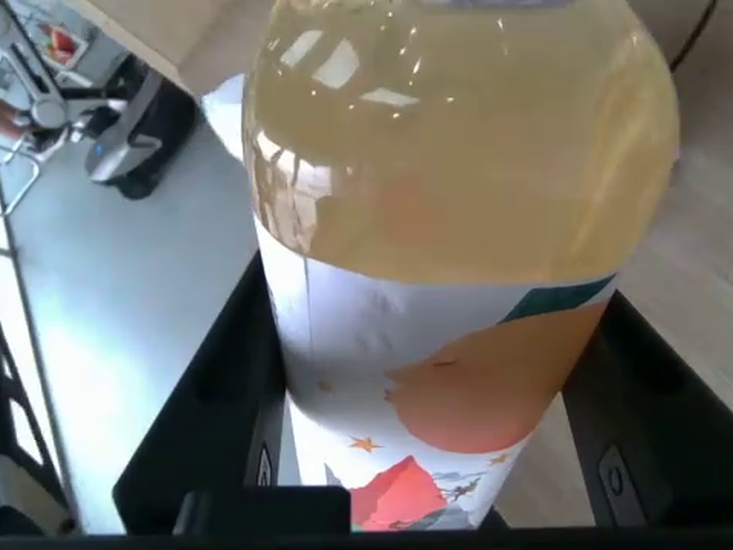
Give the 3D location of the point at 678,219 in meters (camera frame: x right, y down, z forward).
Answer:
(0.205, -0.037, 0.325)

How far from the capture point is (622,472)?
0.08 m

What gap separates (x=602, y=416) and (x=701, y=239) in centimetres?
28.7

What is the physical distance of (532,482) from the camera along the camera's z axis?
0.32 m

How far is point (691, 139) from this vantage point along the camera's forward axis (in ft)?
1.11

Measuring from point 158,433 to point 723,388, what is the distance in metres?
0.31

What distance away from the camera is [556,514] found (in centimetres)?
30.2

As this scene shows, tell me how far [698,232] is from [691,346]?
7.5cm

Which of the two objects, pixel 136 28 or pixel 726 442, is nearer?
pixel 726 442

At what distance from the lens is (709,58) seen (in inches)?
13.83

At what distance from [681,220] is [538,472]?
0.619 ft

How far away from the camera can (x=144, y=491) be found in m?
0.07

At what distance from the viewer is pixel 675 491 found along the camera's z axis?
0.217ft

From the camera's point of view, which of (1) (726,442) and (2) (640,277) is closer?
(1) (726,442)

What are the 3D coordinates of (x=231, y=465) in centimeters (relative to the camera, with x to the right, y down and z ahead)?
(-1.9, 2.7, 7.1)

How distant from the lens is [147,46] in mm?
701
